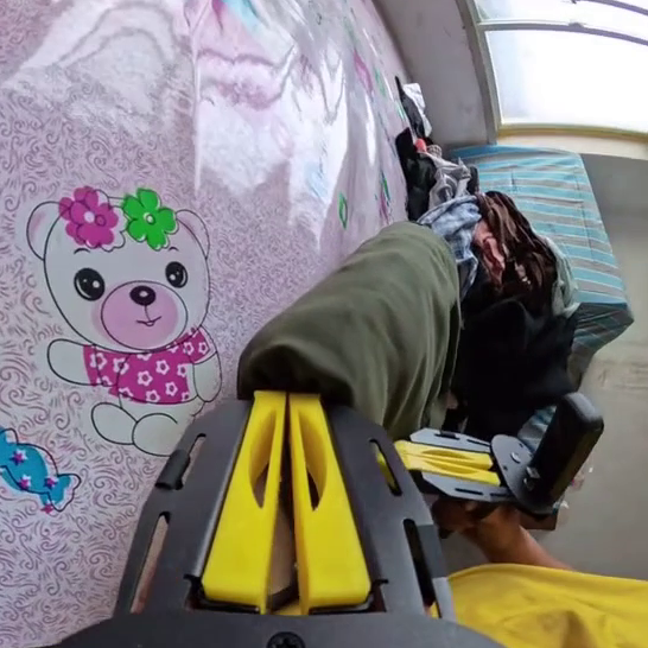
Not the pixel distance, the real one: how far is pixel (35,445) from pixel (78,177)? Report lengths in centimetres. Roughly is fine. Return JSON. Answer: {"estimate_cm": 14}
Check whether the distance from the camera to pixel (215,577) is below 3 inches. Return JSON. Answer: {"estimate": true}
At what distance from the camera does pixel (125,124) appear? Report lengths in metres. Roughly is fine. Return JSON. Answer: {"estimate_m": 0.17}
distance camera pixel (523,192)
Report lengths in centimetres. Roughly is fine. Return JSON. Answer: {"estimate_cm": 202}
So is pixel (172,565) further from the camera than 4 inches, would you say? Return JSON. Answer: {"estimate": false}
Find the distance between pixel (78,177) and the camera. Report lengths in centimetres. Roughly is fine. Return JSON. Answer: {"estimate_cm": 14}
